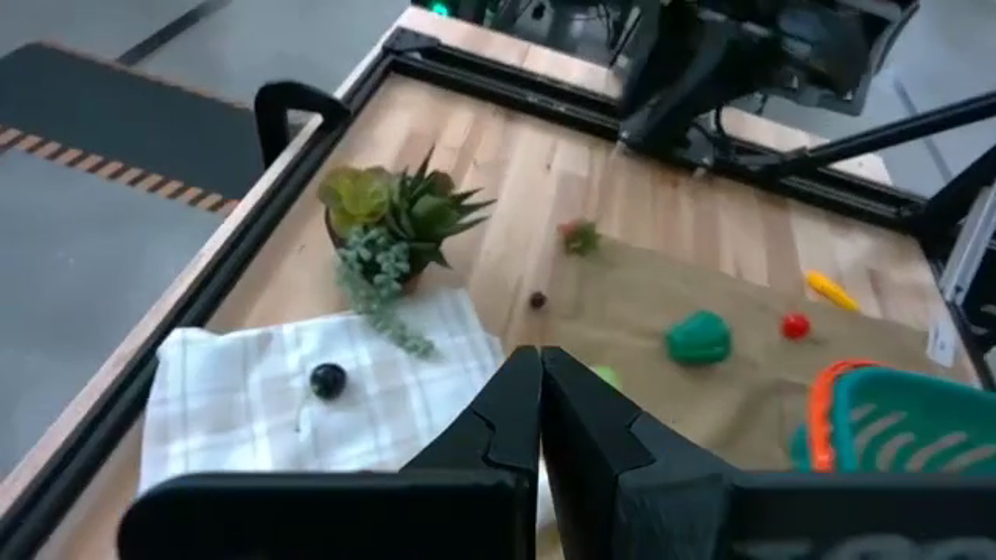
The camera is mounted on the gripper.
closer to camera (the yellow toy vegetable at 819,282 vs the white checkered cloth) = white checkered cloth
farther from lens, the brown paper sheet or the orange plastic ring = brown paper sheet
